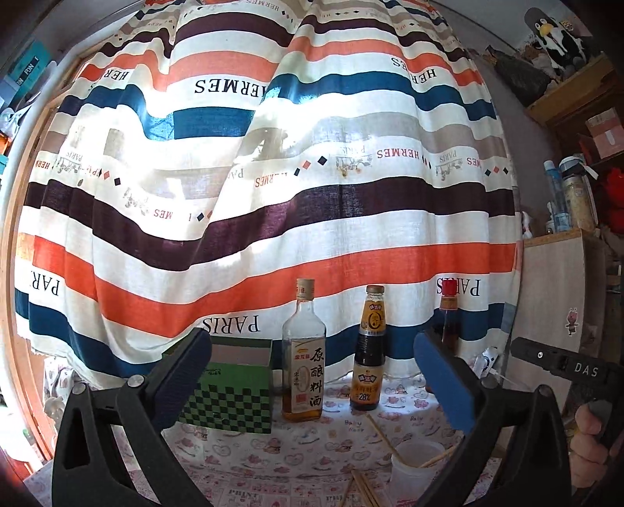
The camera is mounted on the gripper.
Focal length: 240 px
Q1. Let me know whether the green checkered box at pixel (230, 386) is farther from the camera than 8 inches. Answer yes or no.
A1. Yes.

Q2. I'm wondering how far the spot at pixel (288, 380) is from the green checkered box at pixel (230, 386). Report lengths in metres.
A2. Around 0.099 metres, point to point.

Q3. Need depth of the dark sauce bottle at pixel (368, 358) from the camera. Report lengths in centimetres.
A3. Its depth is about 39.9 centimetres.

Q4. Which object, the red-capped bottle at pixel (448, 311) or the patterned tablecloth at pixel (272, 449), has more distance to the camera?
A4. The red-capped bottle is further away.

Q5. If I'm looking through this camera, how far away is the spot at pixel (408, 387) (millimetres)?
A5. Maybe 471 millimetres.

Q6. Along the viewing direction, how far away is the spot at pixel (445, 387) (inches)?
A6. I'd say 2.8 inches.

